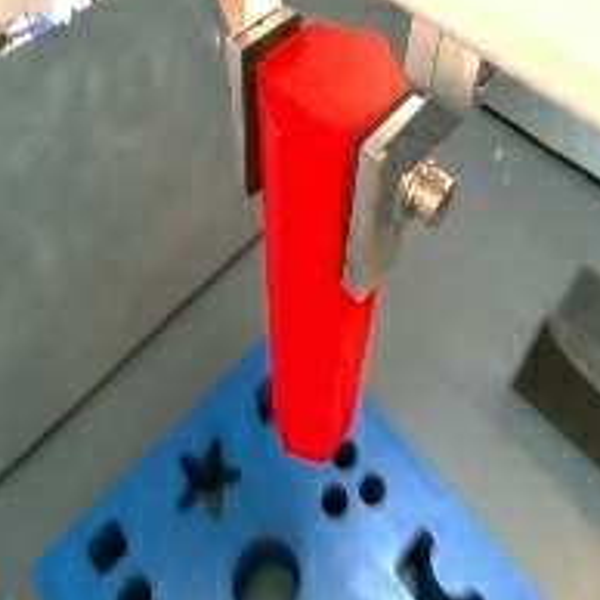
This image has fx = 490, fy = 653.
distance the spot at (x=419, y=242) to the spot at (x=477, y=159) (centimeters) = 13
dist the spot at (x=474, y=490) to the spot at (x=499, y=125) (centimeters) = 36
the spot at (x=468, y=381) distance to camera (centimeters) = 43
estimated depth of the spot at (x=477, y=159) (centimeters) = 56
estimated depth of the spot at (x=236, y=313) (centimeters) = 46
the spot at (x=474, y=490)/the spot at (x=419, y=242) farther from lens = spot at (x=419, y=242)
